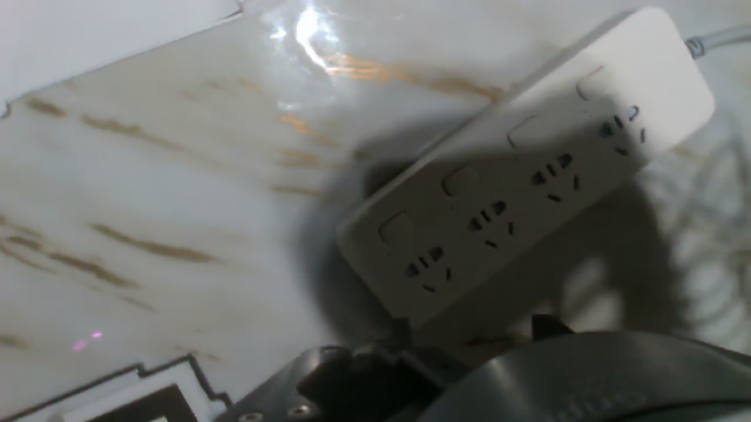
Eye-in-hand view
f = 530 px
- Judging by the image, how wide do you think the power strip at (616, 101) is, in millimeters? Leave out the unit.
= 74
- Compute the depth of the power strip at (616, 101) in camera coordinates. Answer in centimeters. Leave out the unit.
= 27.7
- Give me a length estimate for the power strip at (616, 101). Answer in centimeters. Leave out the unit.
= 20.7
